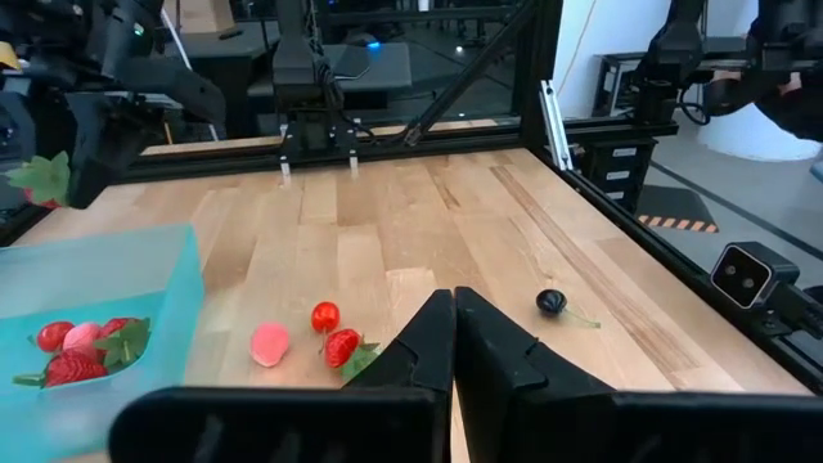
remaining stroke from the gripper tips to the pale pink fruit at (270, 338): 17.6 cm.
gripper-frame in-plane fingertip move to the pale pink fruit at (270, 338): Left: 12.2 cm; down: 12.8 cm.
